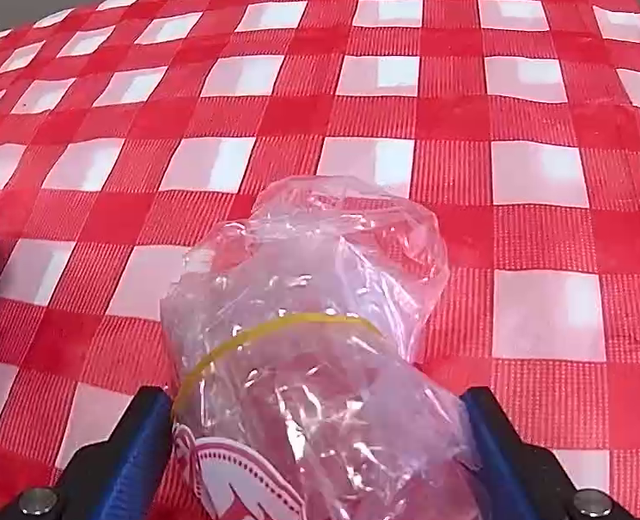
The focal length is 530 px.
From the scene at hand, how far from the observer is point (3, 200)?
219 millimetres

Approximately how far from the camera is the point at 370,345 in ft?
0.367

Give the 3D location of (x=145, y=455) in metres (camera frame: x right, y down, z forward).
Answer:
(-0.036, 0.040, 0.100)

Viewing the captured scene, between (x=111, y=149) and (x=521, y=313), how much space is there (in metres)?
0.184

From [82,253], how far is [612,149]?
0.685 feet

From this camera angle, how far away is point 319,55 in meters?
0.236

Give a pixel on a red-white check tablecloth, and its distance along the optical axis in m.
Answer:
(478, 131), 0.192 m

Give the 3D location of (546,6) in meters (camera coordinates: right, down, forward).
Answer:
(0.120, -0.133, 0.236)

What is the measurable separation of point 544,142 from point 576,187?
24 millimetres

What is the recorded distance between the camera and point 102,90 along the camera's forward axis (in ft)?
0.833

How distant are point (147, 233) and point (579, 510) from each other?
16.8 centimetres

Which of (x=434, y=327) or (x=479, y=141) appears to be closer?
(x=434, y=327)

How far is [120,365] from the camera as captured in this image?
0.528ft

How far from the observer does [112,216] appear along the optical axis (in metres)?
0.199

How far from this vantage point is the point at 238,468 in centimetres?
10.0

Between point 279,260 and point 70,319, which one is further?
point 70,319

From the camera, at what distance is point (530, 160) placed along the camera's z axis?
0.180 meters

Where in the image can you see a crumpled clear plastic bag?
(315, 355)

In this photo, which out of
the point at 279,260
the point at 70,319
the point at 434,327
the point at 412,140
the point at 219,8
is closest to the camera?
the point at 279,260
